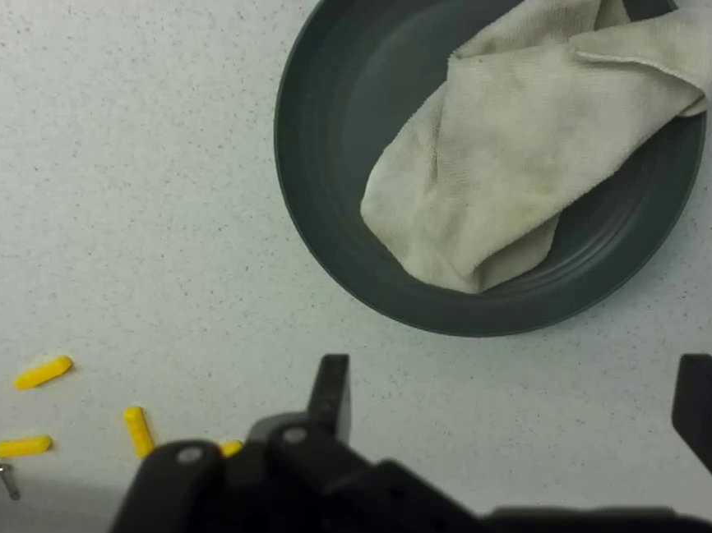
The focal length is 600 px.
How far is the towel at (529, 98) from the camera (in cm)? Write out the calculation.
Real size ~ 11.5 cm
Endpoints: (473, 37), (604, 180)
Size in pixels = sqrt((604 - 473)**2 + (180 - 37)**2) = 194 px
Distance = focal length * real size / size in pixels = 600 * 11.5 / 194 = 35.6 cm
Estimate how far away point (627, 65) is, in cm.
33.6
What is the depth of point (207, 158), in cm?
41.0
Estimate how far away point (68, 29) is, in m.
0.378
